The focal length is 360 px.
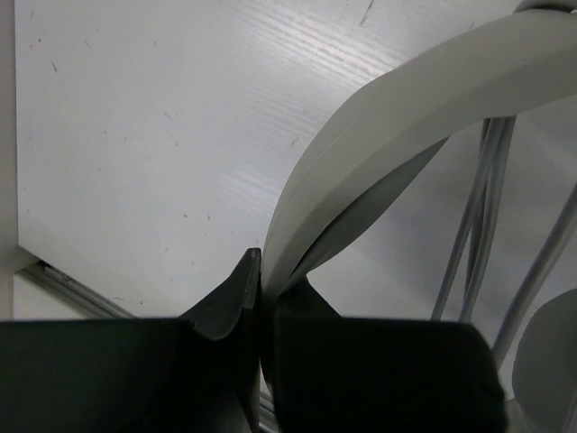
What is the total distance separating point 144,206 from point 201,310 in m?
0.296

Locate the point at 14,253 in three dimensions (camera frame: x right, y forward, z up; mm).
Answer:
(-348, 445, -43)

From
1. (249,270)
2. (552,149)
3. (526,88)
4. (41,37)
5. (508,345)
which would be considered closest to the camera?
(526,88)

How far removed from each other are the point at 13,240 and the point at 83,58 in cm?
26.3

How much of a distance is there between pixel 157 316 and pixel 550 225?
38.3cm

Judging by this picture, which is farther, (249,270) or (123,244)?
(123,244)

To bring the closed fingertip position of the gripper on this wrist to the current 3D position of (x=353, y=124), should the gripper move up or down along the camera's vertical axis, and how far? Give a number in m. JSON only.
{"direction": "up", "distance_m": 0.040}

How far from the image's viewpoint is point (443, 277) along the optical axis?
0.278 meters

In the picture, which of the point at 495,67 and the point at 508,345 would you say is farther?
the point at 508,345

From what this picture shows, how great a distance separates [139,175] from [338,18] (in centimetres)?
22.5

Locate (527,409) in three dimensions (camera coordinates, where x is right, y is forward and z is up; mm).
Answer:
(107, 156, -85)

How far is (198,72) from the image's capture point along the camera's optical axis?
28.3 cm

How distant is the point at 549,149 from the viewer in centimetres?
22.5

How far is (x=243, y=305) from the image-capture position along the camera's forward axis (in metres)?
0.087

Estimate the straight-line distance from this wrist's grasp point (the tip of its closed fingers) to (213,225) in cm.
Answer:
19.5

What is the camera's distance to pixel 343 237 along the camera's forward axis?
10.0 cm

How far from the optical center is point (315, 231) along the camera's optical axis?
88 mm

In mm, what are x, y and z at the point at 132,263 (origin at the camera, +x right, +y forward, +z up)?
(-171, 387, -48)

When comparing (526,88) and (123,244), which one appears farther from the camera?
(123,244)

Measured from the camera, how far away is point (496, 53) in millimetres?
69

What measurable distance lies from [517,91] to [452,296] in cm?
24.7

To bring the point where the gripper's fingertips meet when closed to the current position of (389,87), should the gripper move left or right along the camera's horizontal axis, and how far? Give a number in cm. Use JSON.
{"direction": "right", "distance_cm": 3.0}

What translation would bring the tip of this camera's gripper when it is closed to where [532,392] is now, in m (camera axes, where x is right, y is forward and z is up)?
(0.116, 0.009, -0.061)

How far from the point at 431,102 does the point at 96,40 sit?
33.0 cm

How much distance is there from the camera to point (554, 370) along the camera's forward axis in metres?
0.159

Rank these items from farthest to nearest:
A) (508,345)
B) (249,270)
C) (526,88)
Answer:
(508,345) → (249,270) → (526,88)

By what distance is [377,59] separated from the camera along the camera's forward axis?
239 mm
